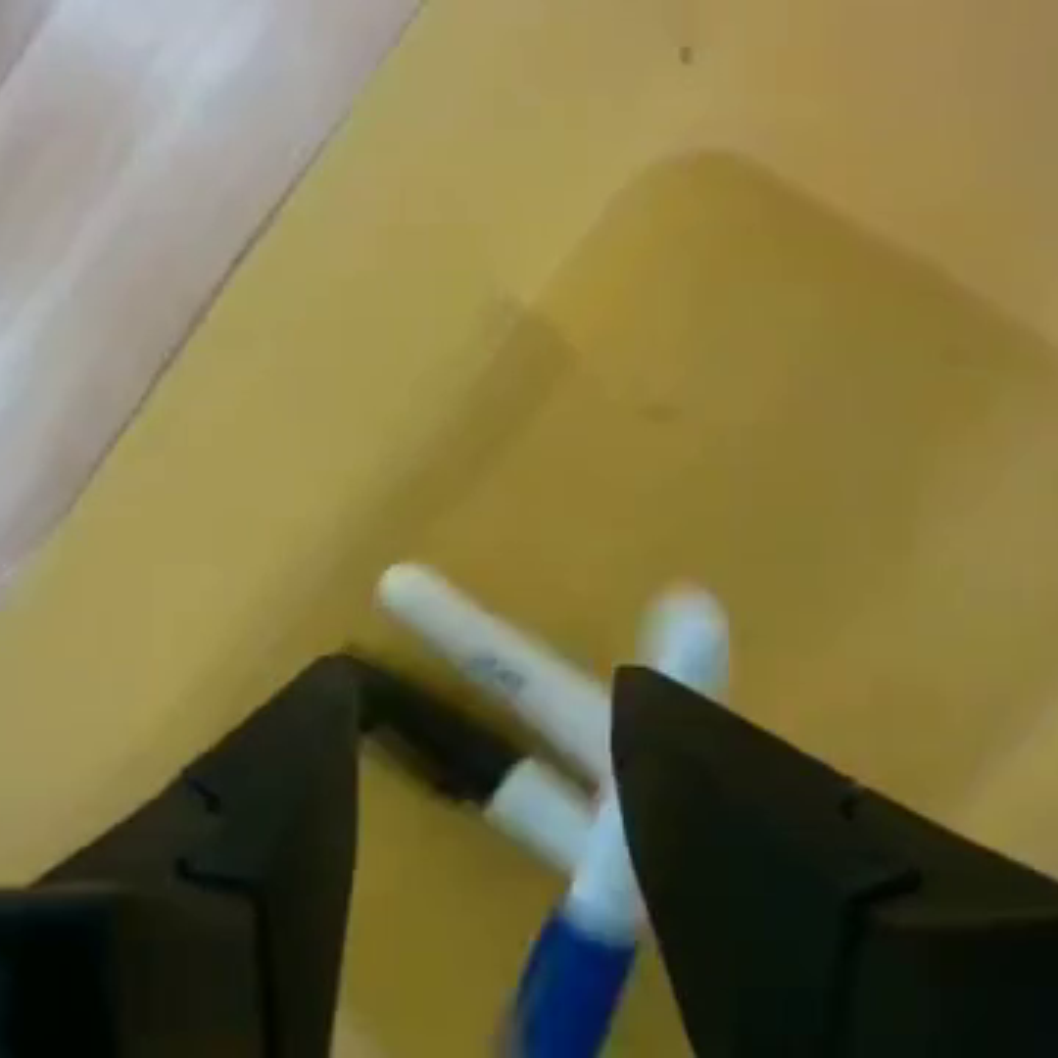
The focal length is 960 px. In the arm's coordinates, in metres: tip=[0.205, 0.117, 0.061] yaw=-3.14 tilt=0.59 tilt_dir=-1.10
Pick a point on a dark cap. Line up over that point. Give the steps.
Dark cap: at (448, 739)
Going straight down, the gripper lands at: (563, 703)
Gap right in the picture: about -0.022 m
Gap up in the picture: about -0.006 m
Picture right, in the arm's axes = (cos(yaw), sin(yaw)) = (cos(-3.14), sin(-3.14)) = (-1.000, -0.002)
Picture up, in the arm's axes = (-sin(yaw), cos(yaw)) = (0.002, -1.000)
Move = gap right * picture right + gap up * picture up = -0.022 * (-1.000, -0.002) + (-0.006) * (0.002, -1.000) = (0.022, 0.006) m
New position = tip + move = (0.205, 0.117) + (0.022, 0.006) = (0.227, 0.123) m
Distance to move = sqrt(0.022^2 + 0.006^2) = 0.023 m
Lined up already (within 0.02 m)? 0.023 >= 0.02, so no
